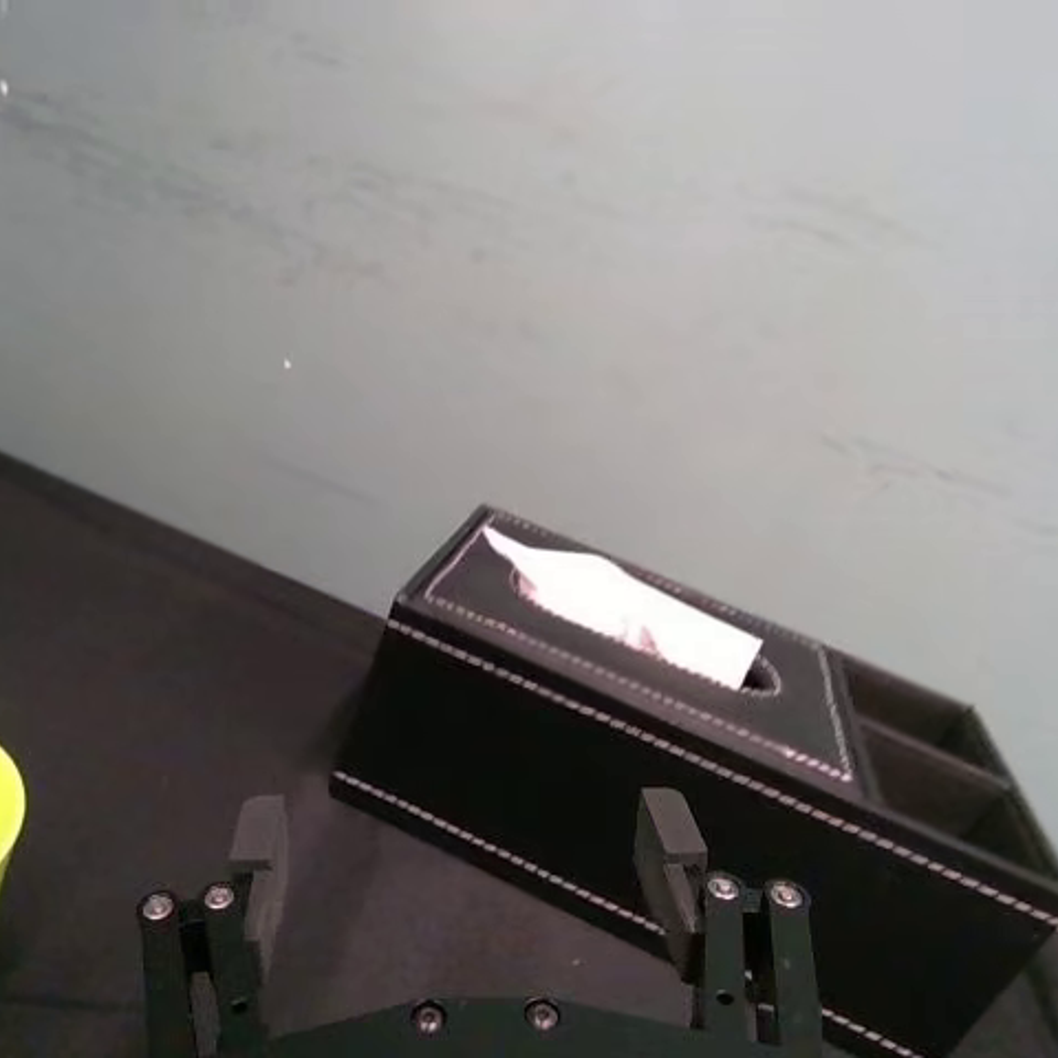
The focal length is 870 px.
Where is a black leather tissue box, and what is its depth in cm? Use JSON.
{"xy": [510, 737], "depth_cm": 31.5}
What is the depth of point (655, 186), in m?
0.61
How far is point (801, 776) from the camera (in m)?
0.28
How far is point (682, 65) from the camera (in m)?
0.58
